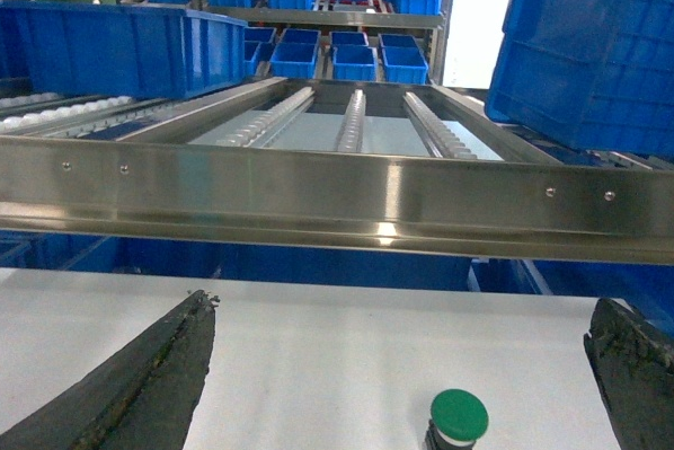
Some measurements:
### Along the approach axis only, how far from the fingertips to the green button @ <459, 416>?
11 centimeters

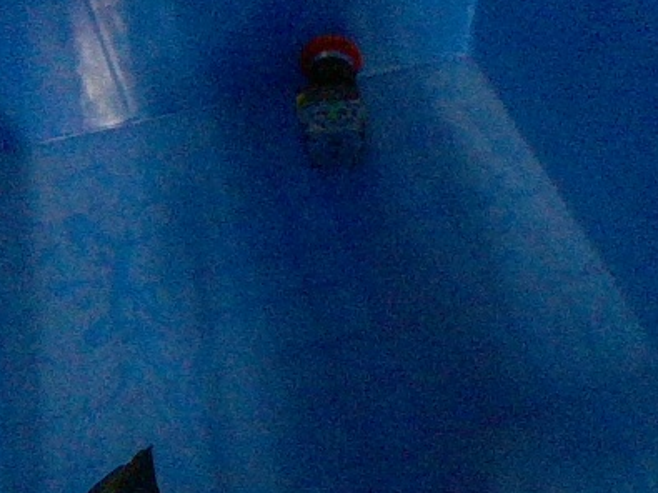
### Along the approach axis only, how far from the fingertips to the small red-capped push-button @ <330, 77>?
36 centimeters

